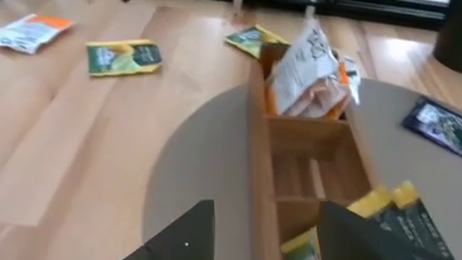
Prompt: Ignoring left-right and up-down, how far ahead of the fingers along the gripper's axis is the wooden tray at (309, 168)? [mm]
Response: about 166 mm

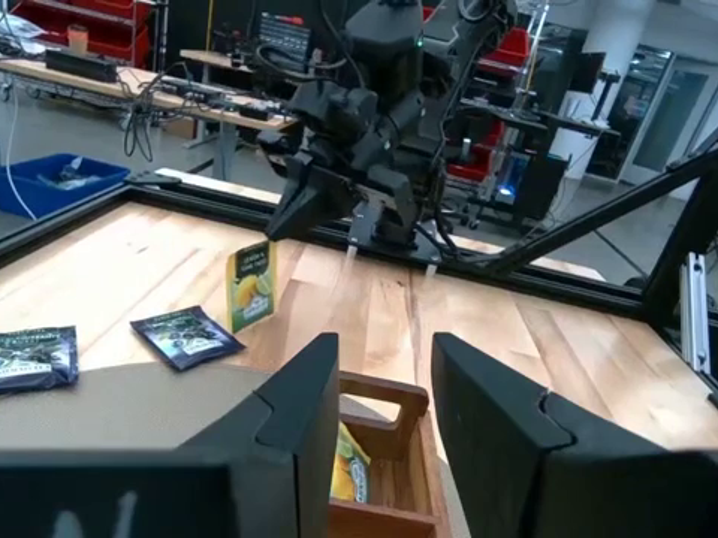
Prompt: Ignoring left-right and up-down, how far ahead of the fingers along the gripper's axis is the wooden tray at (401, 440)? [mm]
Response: about 151 mm

